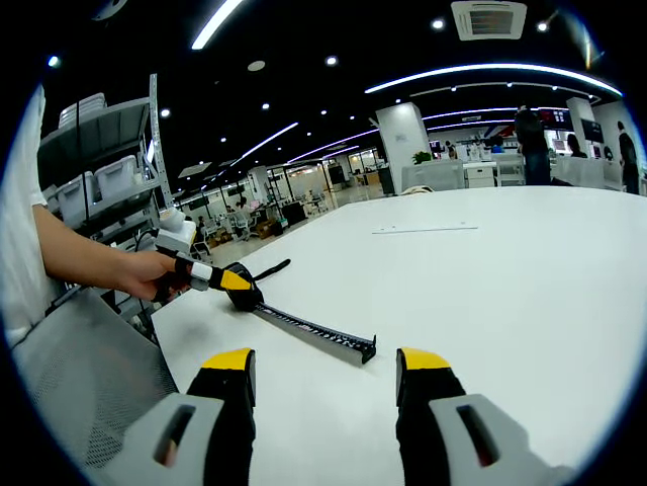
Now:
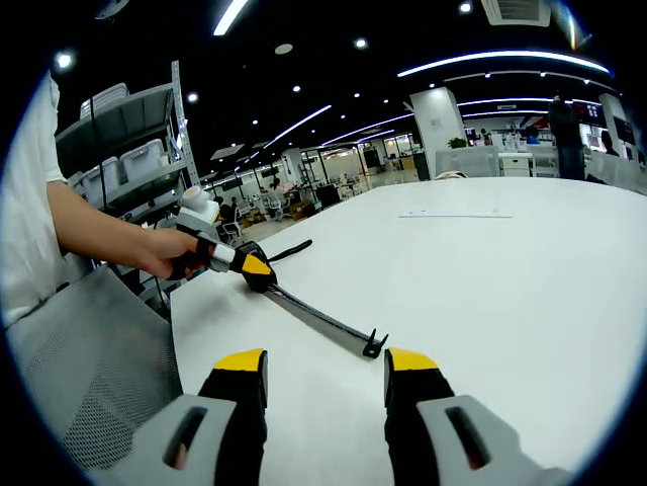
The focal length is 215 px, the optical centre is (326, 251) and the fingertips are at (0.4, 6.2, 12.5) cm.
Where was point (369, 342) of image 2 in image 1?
[371, 347]
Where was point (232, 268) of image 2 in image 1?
[211, 286]
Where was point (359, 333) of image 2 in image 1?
[361, 339]
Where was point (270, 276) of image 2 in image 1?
[258, 295]
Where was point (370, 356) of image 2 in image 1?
[365, 365]
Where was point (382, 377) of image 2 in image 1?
[394, 376]
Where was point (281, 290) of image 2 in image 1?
[270, 307]
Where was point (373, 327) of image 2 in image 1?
[373, 334]
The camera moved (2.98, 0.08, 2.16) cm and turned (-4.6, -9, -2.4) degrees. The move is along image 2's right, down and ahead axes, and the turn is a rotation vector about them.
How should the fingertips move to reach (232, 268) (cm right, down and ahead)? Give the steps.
Match in image 1: (211, 286)
Lens distortion: too large to triangulate
Estimated depth ≈ 33.1 cm
Right of the camera ≈ -15.7 cm
Down from the camera ≈ 2.9 cm
Offset = (right, down, depth) - fingertips = (-15.7, 2.9, 33.1) - (0.4, 6.2, 12.5) = (-16.1, -3.3, 20.6) cm
Would closing now pinch that exact spot? no
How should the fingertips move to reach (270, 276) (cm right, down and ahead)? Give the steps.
Match in image 1: (258, 295)
Lens distortion: too large to triangulate
Estimated depth ≈ 35.9 cm
Right of the camera ≈ -9.7 cm
Down from the camera ≈ 4.4 cm
Offset = (right, down, depth) - fingertips = (-9.7, 4.4, 35.9) - (0.4, 6.2, 12.5) = (-10.1, -1.8, 23.4) cm
Would closing now pinch that exact spot? no
